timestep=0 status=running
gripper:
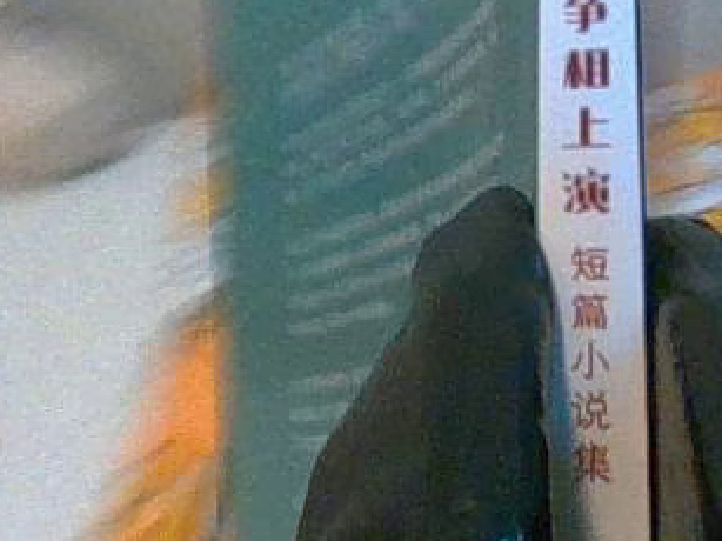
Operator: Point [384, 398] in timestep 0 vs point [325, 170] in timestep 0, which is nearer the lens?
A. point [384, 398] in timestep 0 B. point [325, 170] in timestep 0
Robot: A
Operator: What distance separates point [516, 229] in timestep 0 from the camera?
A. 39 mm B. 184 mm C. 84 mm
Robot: C
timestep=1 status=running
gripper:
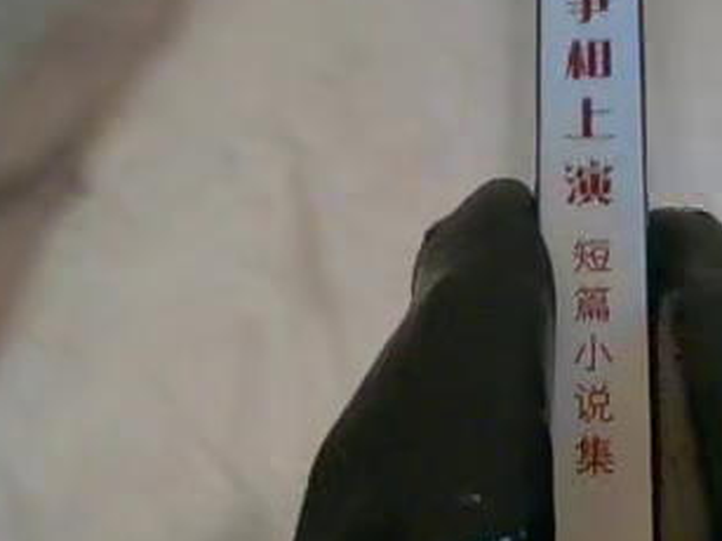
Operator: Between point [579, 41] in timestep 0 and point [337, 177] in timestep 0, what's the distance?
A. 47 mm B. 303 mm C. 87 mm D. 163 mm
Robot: C
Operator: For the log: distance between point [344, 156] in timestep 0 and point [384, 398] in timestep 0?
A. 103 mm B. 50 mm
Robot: A
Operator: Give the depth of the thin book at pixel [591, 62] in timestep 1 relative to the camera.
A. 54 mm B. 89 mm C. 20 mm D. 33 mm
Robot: B
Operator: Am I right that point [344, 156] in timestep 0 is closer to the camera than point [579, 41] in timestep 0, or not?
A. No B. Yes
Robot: A
